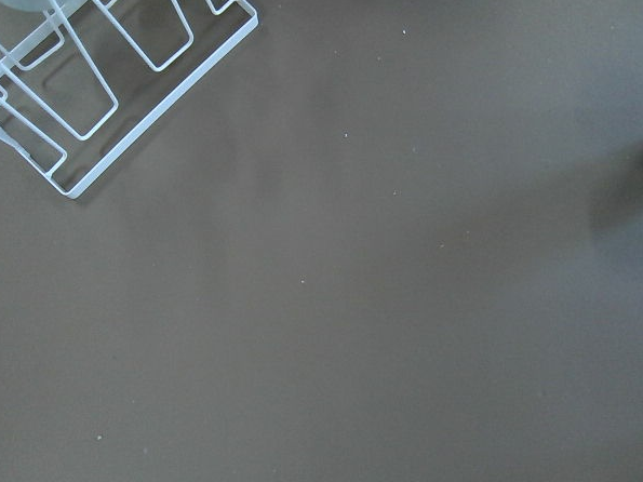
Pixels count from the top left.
What depth would a depth sensor at the camera report for the spot at pixel 630,146 (cm)? Round it. Around 44 cm.
Need depth of the spot at pixel 70,359 from the camera. (in cm) Round it. I'd estimate 41 cm.
Could you work out the distance between the spot at pixel 245,114 and the spot at pixel 410,255 (cm)? Round it. Around 19 cm.
Where along the depth axis is the spot at pixel 420,146, counting from the camera (cm)? Round it. Roughly 44 cm from the viewpoint.
Work out how far the spot at pixel 32,302 is from the camera's viewpoint. (in cm) Round it. Depth: 41 cm.
How far is the spot at pixel 410,255 from where the picture was taken (cm)? Round it. 43 cm, roughly.
